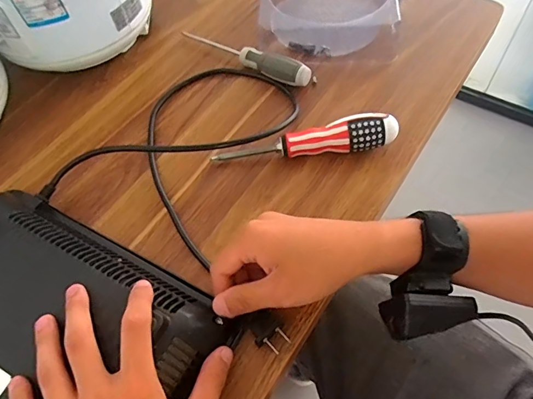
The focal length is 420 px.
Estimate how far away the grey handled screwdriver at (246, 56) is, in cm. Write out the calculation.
Edge pixels: (182, 31), (310, 80)
Actual size across the line of sight ≈ 16.6 cm
Size in the image = √((310 - 182)² + (80 - 31)²) = 137 px
Depth = focal length × actual size / size in the image = 420 × 16.6 / 137 = 50.9 cm
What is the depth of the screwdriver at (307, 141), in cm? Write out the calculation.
Edge pixels: (212, 161), (399, 124)
Actual size across the line of sight ≈ 19.1 cm
Size in the image = √((399 - 212)² + (161 - 124)²) = 191 px
Depth = focal length × actual size / size in the image = 420 × 19.1 / 191 = 42.0 cm
